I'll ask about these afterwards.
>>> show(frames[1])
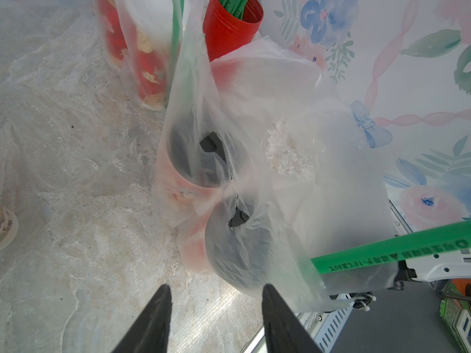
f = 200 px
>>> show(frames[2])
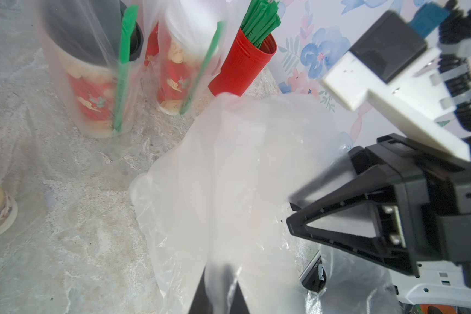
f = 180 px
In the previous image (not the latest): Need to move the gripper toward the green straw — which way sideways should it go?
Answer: right
